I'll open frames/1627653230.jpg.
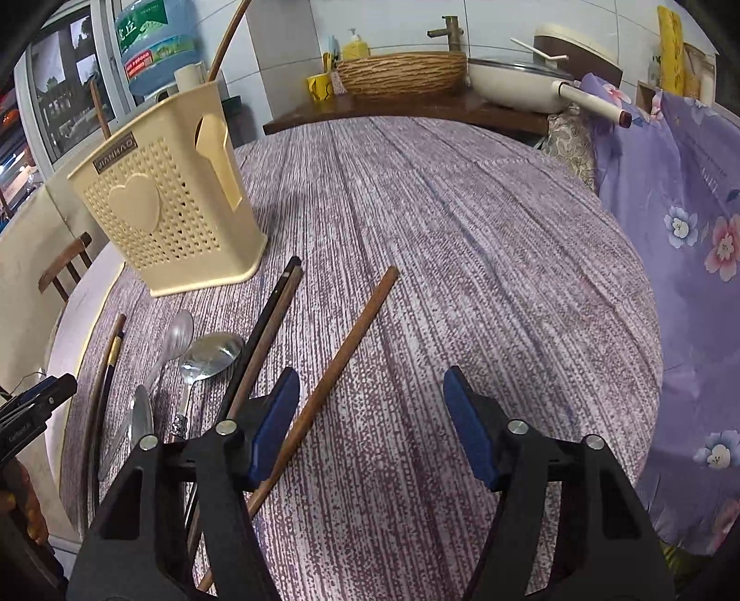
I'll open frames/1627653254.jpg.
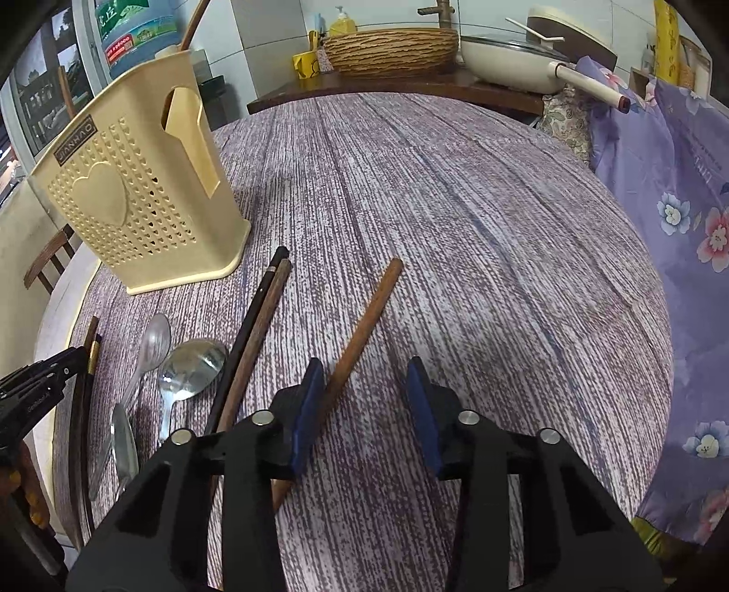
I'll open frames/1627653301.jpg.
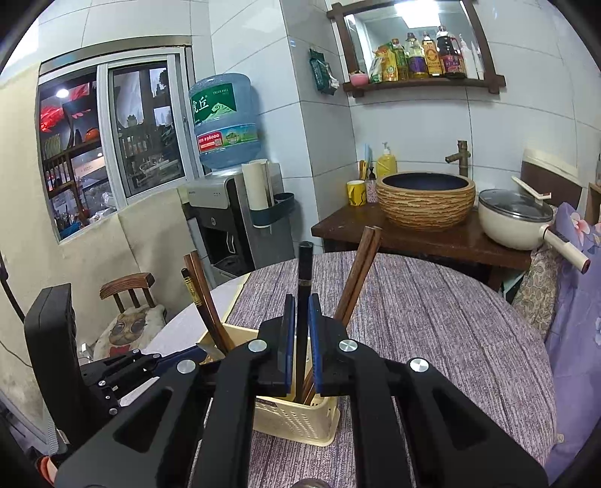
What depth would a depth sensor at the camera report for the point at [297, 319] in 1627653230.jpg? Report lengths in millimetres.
About 183 mm
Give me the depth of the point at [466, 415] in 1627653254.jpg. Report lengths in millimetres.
About 76 mm
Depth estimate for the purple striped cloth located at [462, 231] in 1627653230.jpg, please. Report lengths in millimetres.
About 219 mm
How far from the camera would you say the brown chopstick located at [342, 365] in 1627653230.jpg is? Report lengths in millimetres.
About 155 mm
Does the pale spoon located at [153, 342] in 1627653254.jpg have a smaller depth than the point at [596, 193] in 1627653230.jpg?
Yes
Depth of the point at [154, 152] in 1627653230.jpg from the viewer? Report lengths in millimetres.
About 122 mm
